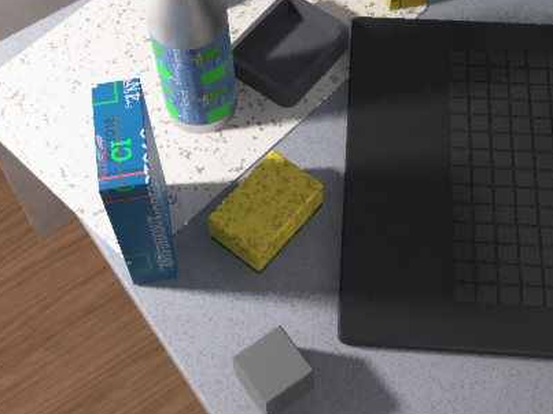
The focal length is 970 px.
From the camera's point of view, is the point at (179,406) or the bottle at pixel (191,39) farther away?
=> the point at (179,406)
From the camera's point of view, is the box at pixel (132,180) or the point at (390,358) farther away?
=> the point at (390,358)
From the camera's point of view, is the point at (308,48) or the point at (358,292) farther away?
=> the point at (308,48)
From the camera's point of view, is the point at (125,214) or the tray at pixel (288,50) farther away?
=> the tray at pixel (288,50)
